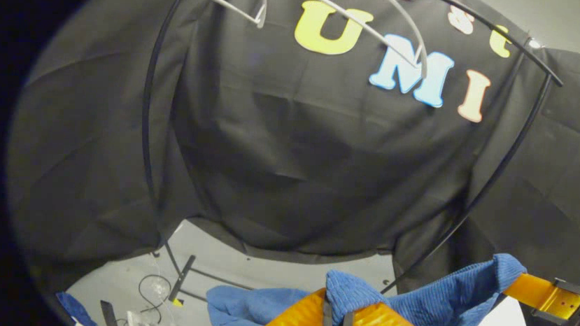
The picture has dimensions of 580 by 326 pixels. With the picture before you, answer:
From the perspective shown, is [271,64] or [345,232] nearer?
[271,64]

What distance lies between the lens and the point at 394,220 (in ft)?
3.616

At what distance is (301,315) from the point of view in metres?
0.086

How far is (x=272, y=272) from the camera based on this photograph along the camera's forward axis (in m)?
1.098

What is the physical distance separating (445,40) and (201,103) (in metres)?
1.086

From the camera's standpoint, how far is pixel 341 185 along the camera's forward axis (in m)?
1.005

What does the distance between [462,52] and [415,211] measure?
0.973 meters

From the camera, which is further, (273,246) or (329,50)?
(273,246)

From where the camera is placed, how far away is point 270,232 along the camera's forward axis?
4.003 ft

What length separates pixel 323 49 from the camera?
758mm

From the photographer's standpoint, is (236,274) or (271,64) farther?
(236,274)

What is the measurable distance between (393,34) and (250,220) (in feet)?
4.076

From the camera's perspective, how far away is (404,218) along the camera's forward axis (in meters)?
1.096

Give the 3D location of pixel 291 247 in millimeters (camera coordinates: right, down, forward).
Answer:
(-8, 575, 1253)

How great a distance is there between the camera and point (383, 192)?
1.004m

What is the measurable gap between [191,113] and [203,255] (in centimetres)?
86.3

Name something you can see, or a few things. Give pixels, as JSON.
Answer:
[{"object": "black rail", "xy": [450, 1]}, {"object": "blue garment", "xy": [444, 296]}]

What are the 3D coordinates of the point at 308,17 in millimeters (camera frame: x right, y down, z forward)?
(37, -641, 689)
